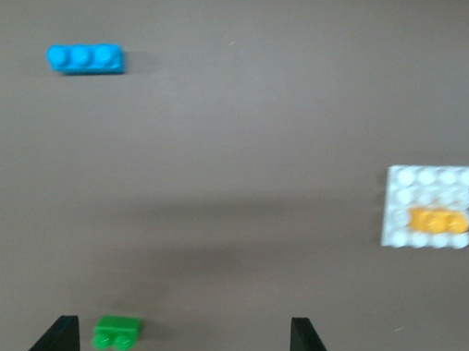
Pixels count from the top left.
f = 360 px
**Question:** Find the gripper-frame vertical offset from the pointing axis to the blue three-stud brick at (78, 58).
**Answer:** Up by 8 in

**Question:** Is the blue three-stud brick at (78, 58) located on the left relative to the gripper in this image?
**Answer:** Yes

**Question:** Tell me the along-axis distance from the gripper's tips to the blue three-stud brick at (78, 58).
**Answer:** 14 in

